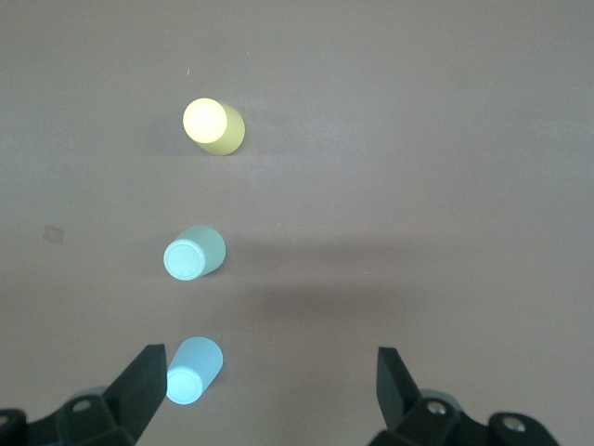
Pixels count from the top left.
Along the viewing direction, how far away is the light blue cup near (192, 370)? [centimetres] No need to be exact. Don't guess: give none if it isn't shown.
49 cm
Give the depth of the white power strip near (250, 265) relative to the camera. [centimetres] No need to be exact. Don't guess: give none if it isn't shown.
none
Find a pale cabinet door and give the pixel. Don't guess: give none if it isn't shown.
none
